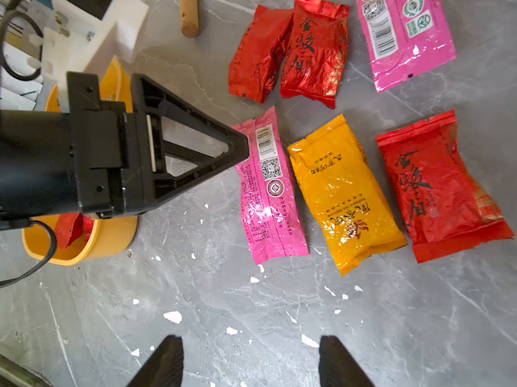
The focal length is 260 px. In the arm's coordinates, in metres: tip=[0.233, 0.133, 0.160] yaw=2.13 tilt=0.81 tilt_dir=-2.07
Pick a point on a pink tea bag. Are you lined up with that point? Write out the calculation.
Pink tea bag: at (275, 237)
Where the gripper would land if lowered straight down: (328, 300)
Gap right in the image ≈ -0.042 m
Gap up in the image ≈ 0.050 m
Image right, in the arm's axes = (cos(yaw), sin(yaw)) = (cos(2.13), sin(2.13)) = (-0.531, 0.848)
Image up, in the arm's axes = (-sin(yaw), cos(yaw)) = (-0.848, -0.531)
Move = gap right · image right + gap up · image up = -0.042 · (-0.531, 0.848) + 0.050 · (-0.848, -0.531) = (-0.020, -0.062) m
Target = tip + move = (0.233, 0.133) + (-0.020, -0.062) = (0.213, 0.071) m
Length of the move = √((-0.020)² + (-0.062)²) = 0.065 m
Lined up (within 0.02 m)? 0.065 ≥ 0.02, so no
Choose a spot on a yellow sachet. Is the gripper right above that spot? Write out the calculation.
Yellow sachet: at (338, 185)
Where the gripper would land if lowered straight down: (328, 300)
Gap right in the image ≈ 0.019 m
Gap up in the image ≈ 0.085 m
Image right, in the arm's axes = (cos(yaw), sin(yaw)) = (cos(2.13), sin(2.13)) = (-0.531, 0.848)
Image up, in the arm's axes = (-sin(yaw), cos(yaw)) = (-0.848, -0.531)
Move = gap right · image right + gap up · image up = 0.019 · (-0.531, 0.848) + 0.085 · (-0.848, -0.531) = (-0.082, -0.029) m
Target = tip + move = (0.233, 0.133) + (-0.082, -0.029) = (0.151, 0.104) m
Length of the move = √((-0.082)² + (-0.029)²) = 0.087 m
Lined up (within 0.02 m)? 0.087 ≥ 0.02, so no
